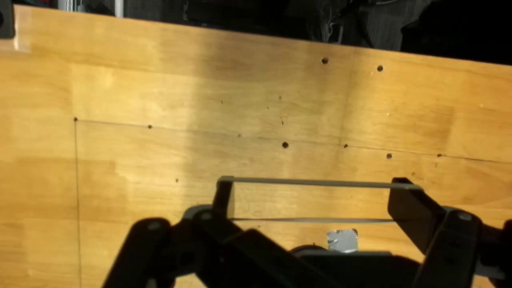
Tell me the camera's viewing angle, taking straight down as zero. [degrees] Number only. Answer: 11
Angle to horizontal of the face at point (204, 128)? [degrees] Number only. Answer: 0
